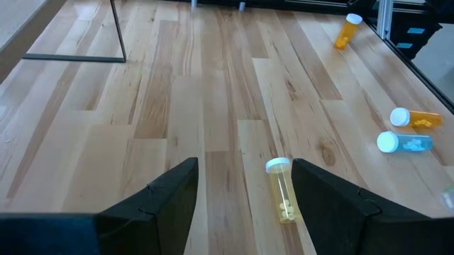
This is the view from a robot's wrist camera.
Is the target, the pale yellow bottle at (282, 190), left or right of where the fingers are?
right

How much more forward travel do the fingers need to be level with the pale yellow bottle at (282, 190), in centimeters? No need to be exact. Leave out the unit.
11

